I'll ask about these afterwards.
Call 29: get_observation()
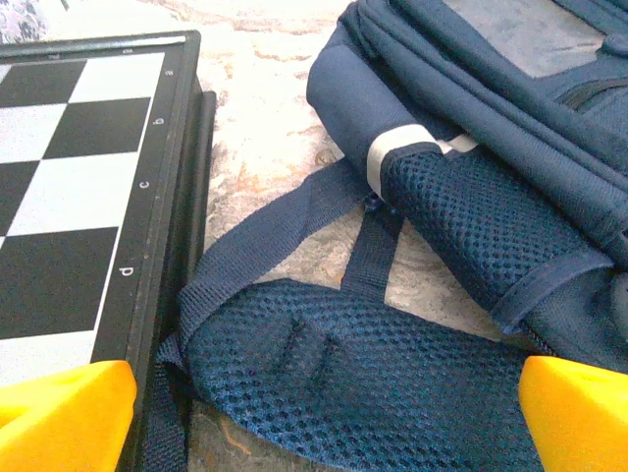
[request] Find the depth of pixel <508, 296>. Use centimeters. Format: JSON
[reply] {"answer_cm": 12.6}
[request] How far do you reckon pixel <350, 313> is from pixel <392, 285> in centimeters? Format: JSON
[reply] {"answer_cm": 3.1}
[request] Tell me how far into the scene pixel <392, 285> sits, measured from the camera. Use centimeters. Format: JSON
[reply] {"answer_cm": 17.0}
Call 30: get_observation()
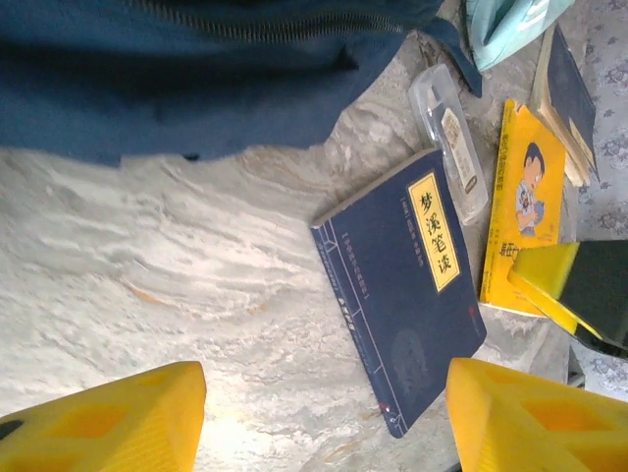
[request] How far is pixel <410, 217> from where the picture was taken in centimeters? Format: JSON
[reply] {"answer_cm": 28.9}
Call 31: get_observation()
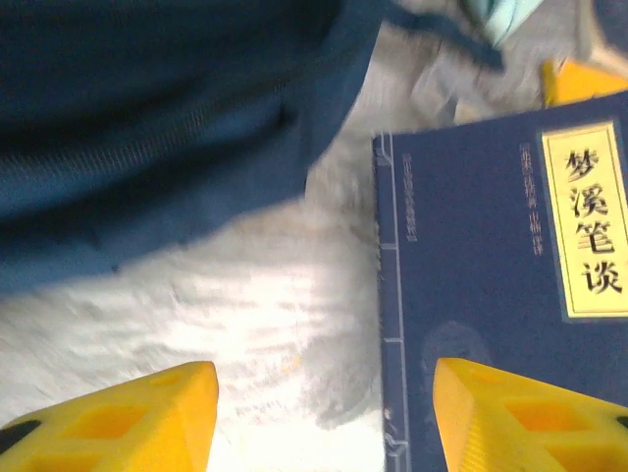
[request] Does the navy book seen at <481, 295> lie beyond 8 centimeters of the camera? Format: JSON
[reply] {"answer": true}
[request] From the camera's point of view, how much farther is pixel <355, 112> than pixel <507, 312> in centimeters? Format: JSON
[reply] {"answer_cm": 8.7}
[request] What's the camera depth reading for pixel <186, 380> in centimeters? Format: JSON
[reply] {"answer_cm": 7.8}
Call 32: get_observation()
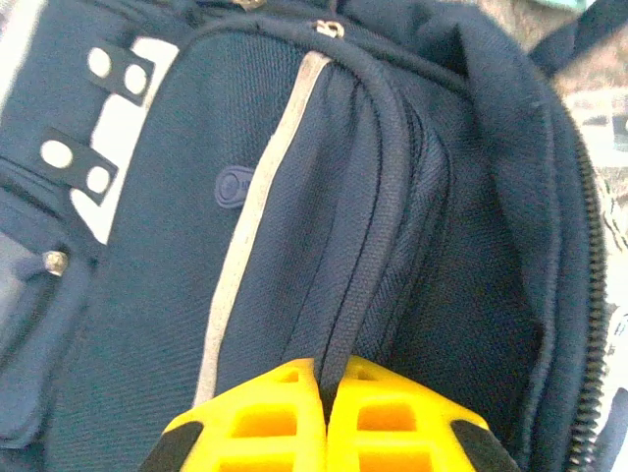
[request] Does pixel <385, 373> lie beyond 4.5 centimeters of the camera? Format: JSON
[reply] {"answer": true}
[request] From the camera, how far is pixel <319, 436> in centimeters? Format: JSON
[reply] {"answer_cm": 6.0}
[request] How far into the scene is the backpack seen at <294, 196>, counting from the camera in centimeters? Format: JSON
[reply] {"answer_cm": 10.5}
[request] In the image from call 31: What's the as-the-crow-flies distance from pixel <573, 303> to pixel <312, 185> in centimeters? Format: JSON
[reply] {"answer_cm": 14.7}
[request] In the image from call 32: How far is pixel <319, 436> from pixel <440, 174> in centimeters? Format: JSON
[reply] {"answer_cm": 6.5}
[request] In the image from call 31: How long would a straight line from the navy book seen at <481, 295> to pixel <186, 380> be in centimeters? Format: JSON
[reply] {"answer_cm": 14.4}
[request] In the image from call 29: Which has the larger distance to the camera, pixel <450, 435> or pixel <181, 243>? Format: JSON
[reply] {"answer": "pixel <181, 243>"}
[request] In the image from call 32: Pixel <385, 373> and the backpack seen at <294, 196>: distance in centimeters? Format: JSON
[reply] {"answer_cm": 5.1}
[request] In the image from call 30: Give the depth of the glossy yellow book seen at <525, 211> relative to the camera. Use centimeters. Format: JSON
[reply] {"answer_cm": 40.6}
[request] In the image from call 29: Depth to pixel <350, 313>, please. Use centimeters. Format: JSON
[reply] {"answer_cm": 14.8}
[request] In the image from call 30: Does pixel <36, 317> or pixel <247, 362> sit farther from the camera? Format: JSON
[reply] {"answer": "pixel <247, 362>"}
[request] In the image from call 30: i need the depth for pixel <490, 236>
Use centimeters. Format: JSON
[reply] {"answer_cm": 37.2}
